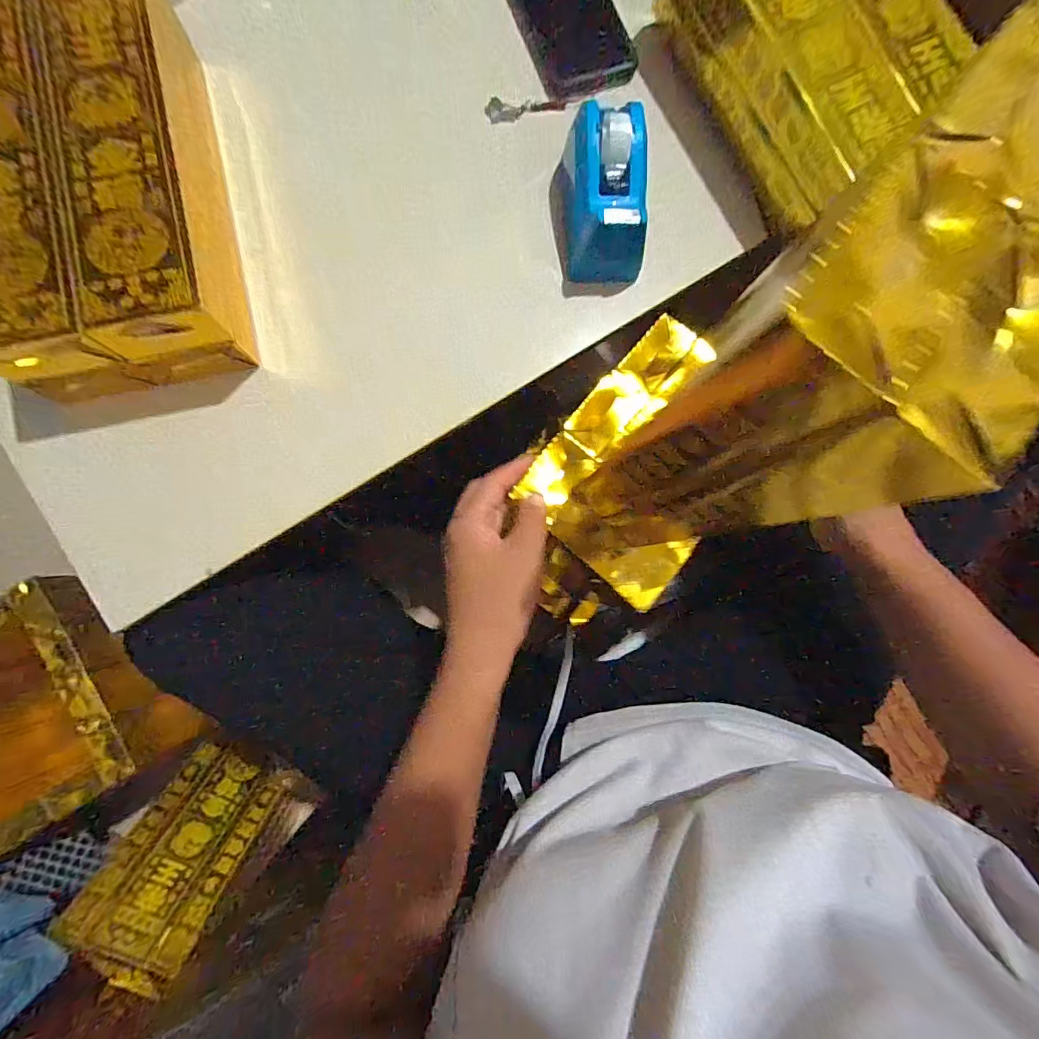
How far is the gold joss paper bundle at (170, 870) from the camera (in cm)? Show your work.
Endpoints: (255, 764), (95, 972)
Actual size ≈ 31.3 cm
Apparent size = sqrt((255 - 95)^2 + (972 - 764)^2) = 262 px
Focal length ≈ 480 px
Depth = focal length * actual size / apparent size = 480 * 31.3 / 262 = 57.3 cm
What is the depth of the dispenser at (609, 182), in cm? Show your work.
Endpoints: (594, 99), (594, 286)
Actual size ≈ 13.8 cm
Apparent size = 286 - 99 = 187 px
Depth = focal length * actual size / apparent size = 480 * 13.8 / 187 = 35.4 cm
